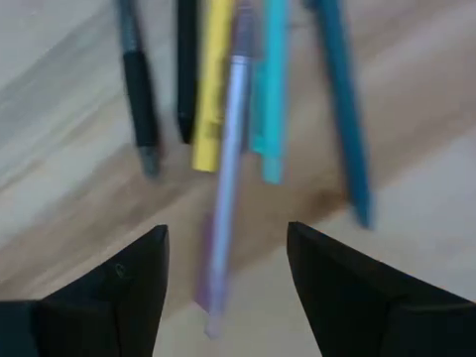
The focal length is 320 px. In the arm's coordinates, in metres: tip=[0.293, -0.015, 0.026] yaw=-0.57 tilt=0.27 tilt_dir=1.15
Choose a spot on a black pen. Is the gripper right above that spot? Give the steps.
Black pen: pixel (138, 94)
Going straight down, the gripper lands at: (222, 218)
Gap right in the picture ≈ -0.036 m
Gap up in the picture ≈ 0.055 m
Picture right, in the arm's axes = (cos(yaw), sin(yaw)) = (cos(-0.57), sin(-0.57)) = (0.842, -0.540)
Picture up, in the arm's axes = (-sin(yaw), cos(yaw)) = (0.540, 0.842)
Move = gap right · picture right + gap up · picture up = -0.036 · (0.842, -0.540) + 0.055 · (0.540, 0.842) = (-0.001, 0.066) m
Target = tip + move = (0.293, -0.015) + (-0.001, 0.066) = (0.292, 0.051) m
Distance to move = √((-0.001)² + 0.066²) = 0.066 m
Lined up (within 0.02 m)? 0.066 ≥ 0.02, so no
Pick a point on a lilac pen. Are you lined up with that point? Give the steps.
Lilac pen: pixel (222, 170)
Going straight down, the gripper lands at: (222, 218)
Gap right in the picture ≈ 0.000 m
Gap up in the picture ≈ 0.022 m
Picture right, in the arm's axes = (cos(yaw), sin(yaw)) = (cos(-0.57), sin(-0.57)) = (0.842, -0.540)
Picture up, in the arm's axes = (-sin(yaw), cos(yaw)) = (0.540, 0.842)
Move = gap right · picture right + gap up · picture up = 0.000 · (0.842, -0.540) + 0.022 · (0.540, 0.842) = (0.012, 0.019) m
Target = tip + move = (0.293, -0.015) + (0.012, 0.019) = (0.305, 0.004) m
Distance to move = √(0.012² + 0.019²) = 0.022 m
Lined up (within 0.02 m)? 0.022 ≥ 0.02, so no
